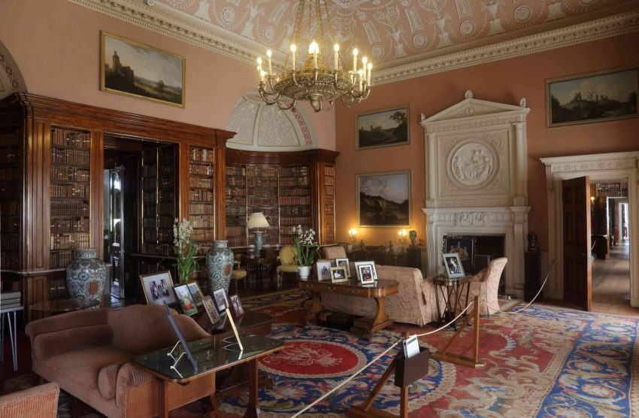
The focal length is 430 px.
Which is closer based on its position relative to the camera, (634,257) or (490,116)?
(634,257)

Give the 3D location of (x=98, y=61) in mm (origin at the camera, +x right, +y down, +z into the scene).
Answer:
(-3708, -2474, 7211)

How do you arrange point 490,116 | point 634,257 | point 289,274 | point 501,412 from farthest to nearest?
point 289,274
point 490,116
point 634,257
point 501,412

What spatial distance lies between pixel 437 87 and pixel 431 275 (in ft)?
14.8

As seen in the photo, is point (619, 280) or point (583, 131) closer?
point (583, 131)

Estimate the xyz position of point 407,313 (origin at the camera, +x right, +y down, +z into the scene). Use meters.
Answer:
(1.31, 1.54, 6.38)

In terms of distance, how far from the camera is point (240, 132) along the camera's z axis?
11.7 m

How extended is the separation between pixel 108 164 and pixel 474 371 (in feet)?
28.6

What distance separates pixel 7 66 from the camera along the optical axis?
6.52 m

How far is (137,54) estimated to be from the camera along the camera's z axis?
7.79 meters

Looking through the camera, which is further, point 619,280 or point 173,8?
point 619,280

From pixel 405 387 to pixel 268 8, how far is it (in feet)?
28.3

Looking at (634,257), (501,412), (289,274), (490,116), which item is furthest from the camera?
(289,274)

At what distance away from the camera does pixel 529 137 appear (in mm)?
9148

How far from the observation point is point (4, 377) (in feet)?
14.8

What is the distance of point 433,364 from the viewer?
4.82 metres

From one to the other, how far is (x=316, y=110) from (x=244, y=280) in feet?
18.7

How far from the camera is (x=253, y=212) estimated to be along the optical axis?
11836mm

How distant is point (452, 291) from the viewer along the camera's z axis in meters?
6.73

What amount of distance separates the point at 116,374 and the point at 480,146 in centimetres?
879

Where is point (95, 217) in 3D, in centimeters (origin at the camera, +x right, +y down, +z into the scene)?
(-366, 14, 704)

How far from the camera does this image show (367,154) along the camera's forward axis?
11625 millimetres

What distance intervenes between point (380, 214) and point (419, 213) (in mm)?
1064
